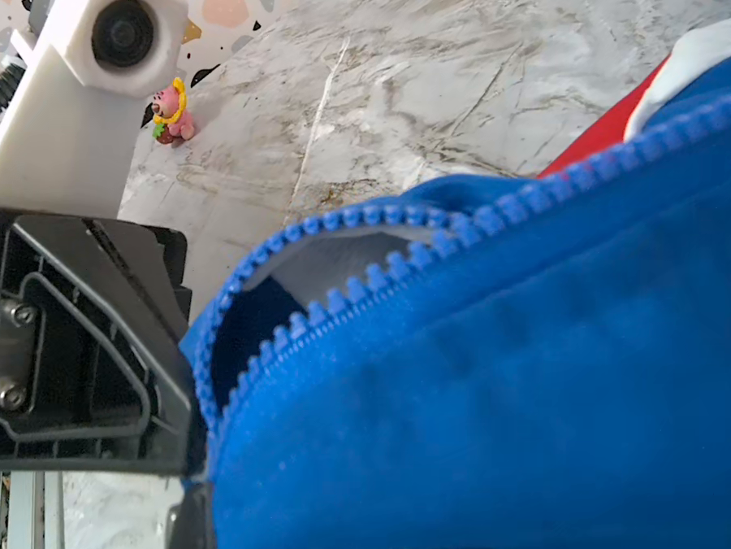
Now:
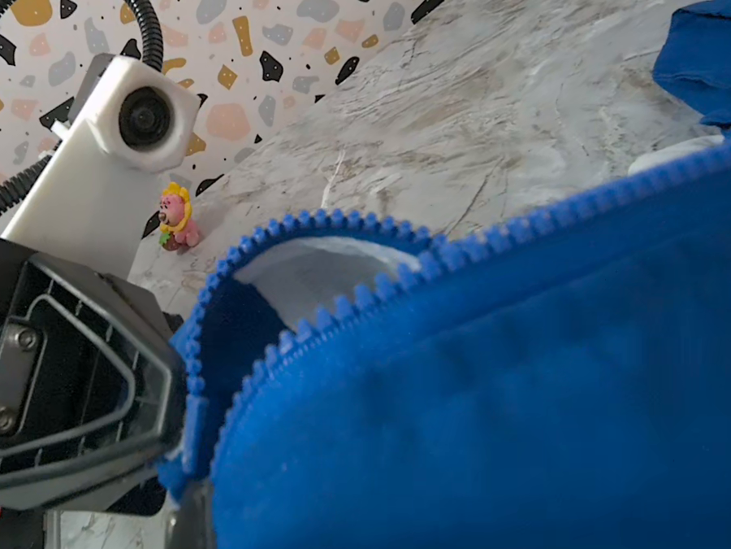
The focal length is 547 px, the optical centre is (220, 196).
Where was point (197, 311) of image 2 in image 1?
moved
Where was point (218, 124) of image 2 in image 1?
[215, 8]
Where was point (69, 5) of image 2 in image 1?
out of view
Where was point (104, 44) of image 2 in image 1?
out of view
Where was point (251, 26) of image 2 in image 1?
out of view
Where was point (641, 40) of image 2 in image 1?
out of view
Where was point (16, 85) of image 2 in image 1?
out of view
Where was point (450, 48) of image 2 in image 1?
out of view
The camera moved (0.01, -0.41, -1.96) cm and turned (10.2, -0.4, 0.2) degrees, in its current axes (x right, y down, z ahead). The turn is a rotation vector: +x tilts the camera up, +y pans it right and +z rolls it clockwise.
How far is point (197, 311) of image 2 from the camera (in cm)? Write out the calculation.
Match in image 1: it moved, so can't triangulate
Depth ≈ 11.9 cm
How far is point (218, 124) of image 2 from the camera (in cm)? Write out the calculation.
Match in image 1: (215, 8)
Lens distortion: small, but non-square pixels can throw off triangulation
Depth ≈ 75.6 cm
